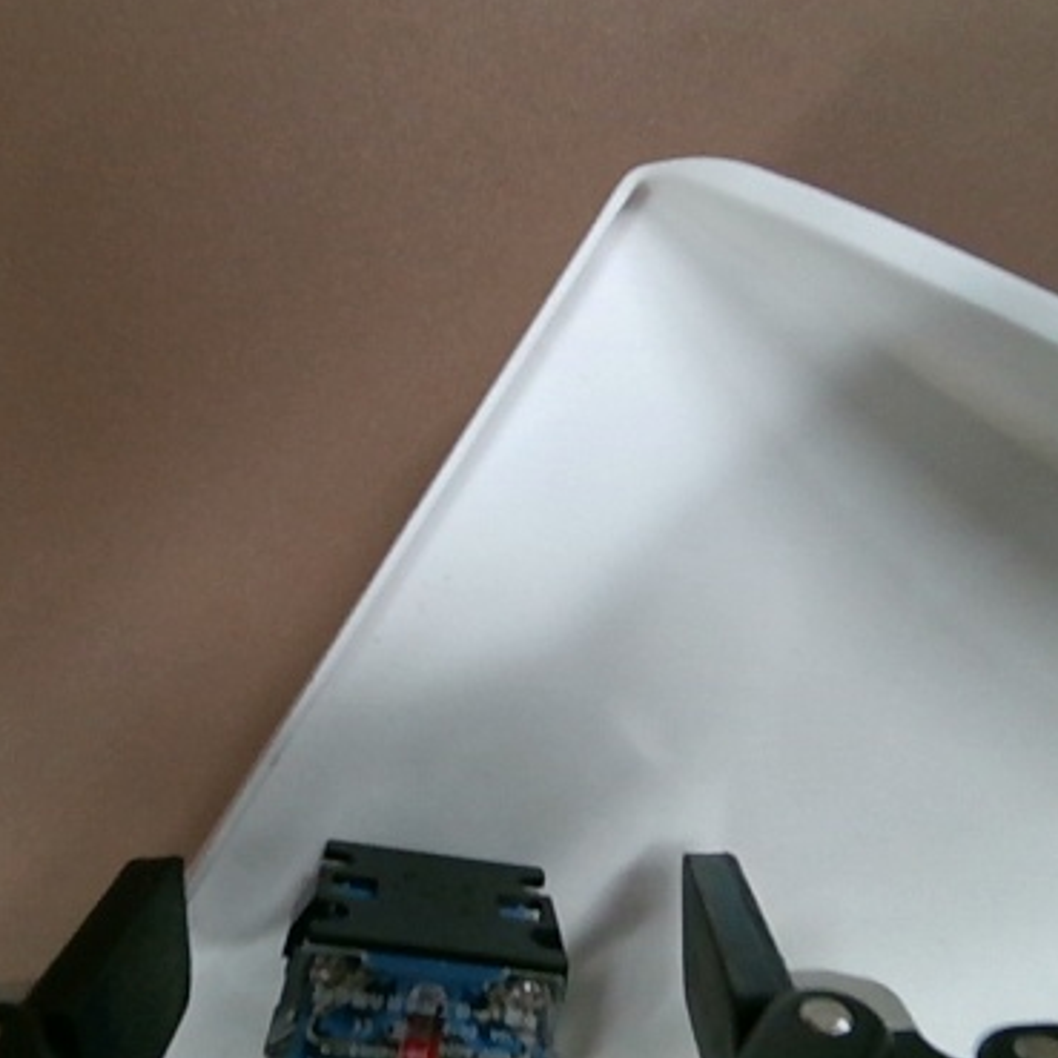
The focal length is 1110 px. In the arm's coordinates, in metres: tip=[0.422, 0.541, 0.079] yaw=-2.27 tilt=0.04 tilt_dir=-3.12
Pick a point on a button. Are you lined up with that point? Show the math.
Button: at (420, 1004)
Spot straight below the gripper: (432, 895)
Error right in the image ≈ -0.001 m
Error up in the image ≈ 0.001 m
Image right, in the arm's axes = (cos(yaw), sin(yaw)) = (cos(-2.27), sin(-2.27)) = (-0.644, -0.765)
Image up, in the arm's axes = (-sin(yaw), cos(yaw)) = (0.765, -0.644)
Move = error right * image right + error up * image up = -0.001 * (-0.644, -0.765) + 0.001 * (0.765, -0.644) = (0.001, 0.000) m
Target = tip + move = (0.422, 0.541) + (0.001, 0.000) = (0.423, 0.541) m
Length of the move = sqrt(0.001^2 + 0.000^2) = 0.001 m
Lined up (within 0.02 m)? 0.001 < 0.02, so yes
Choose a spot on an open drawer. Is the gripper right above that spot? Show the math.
Open drawer: at (959, 660)
Spot straight below the gripper: (432, 895)
Error right in the image ≈ 0.079 m
Error up in the image ≈ 0.034 m
Image right, in the arm's axes = (cos(yaw), sin(yaw)) = (cos(-2.27), sin(-2.27)) = (-0.644, -0.765)
Image up, in the arm's axes = (-sin(yaw), cos(yaw)) = (0.765, -0.644)
Move = error right * image right + error up * image up = 0.079 * (-0.644, -0.765) + 0.034 * (0.765, -0.644) = (-0.025, -0.082) m
Target = tip + move = (0.422, 0.541) + (-0.025, -0.082) = (0.397, 0.459) m
Length of the move = sqrt((-0.025)^2 + (-0.082)^2) = 0.086 m
Lined up (within 0.02 m)? 0.086 >= 0.02, so no
